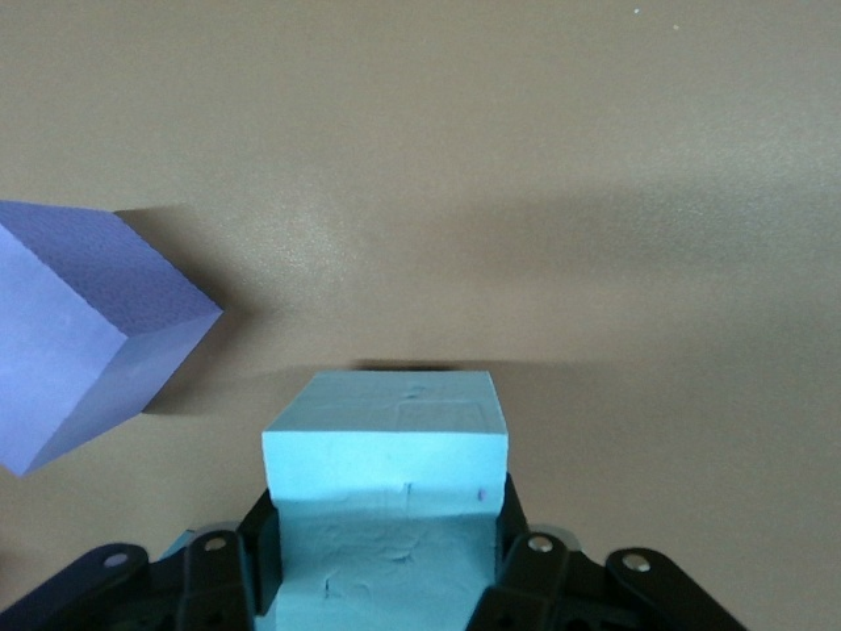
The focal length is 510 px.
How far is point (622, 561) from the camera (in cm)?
10.6
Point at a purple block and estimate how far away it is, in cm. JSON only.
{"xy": [100, 318], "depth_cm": 14.7}
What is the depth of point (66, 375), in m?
0.150
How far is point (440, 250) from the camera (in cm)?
19.3
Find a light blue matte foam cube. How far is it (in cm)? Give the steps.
Position in the image: (386, 463)
Opposite edges: (273, 501), (501, 501)
Span in the image = 501 - 273 = 228 px
True span: about 5.9 cm
Depth = focal length * true span / span in the image = 510 * 5.9 / 228 = 13.2 cm
